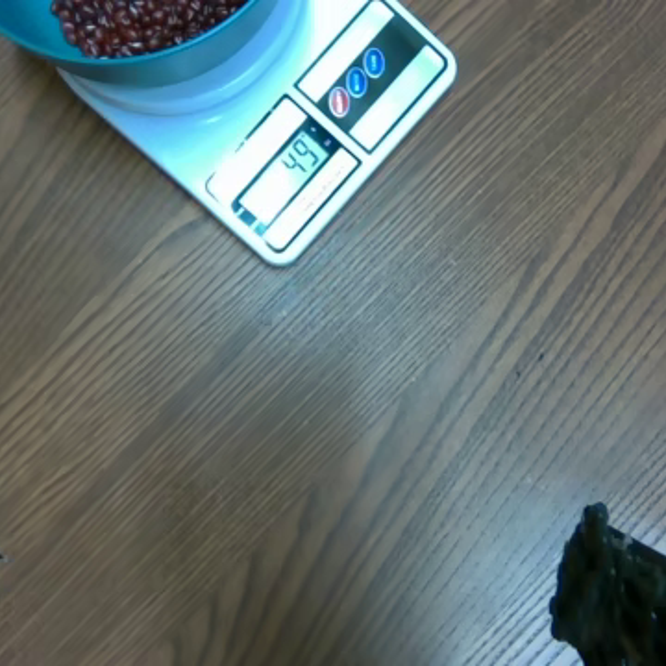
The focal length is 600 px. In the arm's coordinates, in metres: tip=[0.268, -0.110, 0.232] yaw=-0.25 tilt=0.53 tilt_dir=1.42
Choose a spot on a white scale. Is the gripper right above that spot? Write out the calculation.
White scale: at (271, 132)
Spot straight below the gripper: (304, 427)
Offset right in the picture ≈ -0.019 m
Offset up in the picture ≈ 0.158 m
Picture right, in the arm's axes = (cos(yaw), sin(yaw)) = (cos(-0.25), sin(-0.25)) = (0.969, -0.247)
Picture up, in the arm's axes = (-sin(yaw), cos(yaw)) = (0.247, 0.969)
Move = offset right · picture right + offset up · picture up = -0.019 · (0.969, -0.247) + 0.158 · (0.247, 0.969) = (0.021, 0.158) m
Goal = tip + move = (0.268, -0.110) + (0.021, 0.158) = (0.289, 0.048) m
Distance to move = √(0.021² + 0.158²) = 0.159 m
Lined up (within 0.02 m)? 0.159 ≥ 0.02, so no
